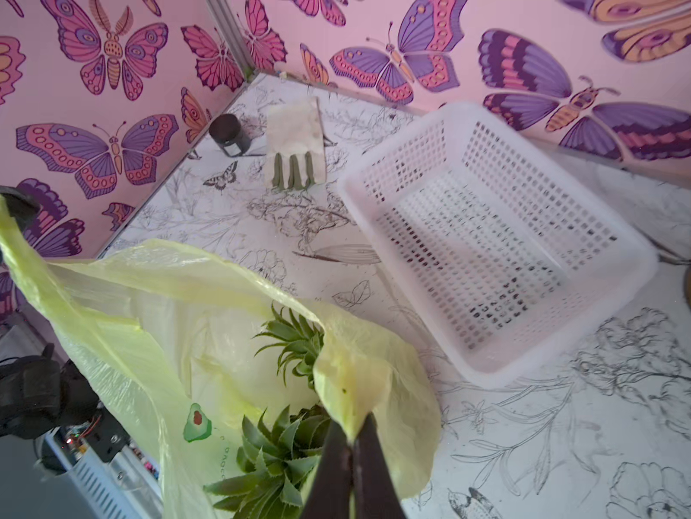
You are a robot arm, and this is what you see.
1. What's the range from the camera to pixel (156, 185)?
Its depth is about 77.1 cm.
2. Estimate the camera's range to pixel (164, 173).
Close to 77.5 cm.
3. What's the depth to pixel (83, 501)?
I'd say 45.2 cm.
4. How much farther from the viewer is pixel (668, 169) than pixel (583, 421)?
10.7 cm behind.
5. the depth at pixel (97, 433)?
Around 47.7 cm.
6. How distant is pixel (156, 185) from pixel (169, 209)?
It's about 16.7 cm.
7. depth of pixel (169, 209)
I'd estimate 66.2 cm.
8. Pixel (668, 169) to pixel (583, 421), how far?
Approximately 42.1 cm.
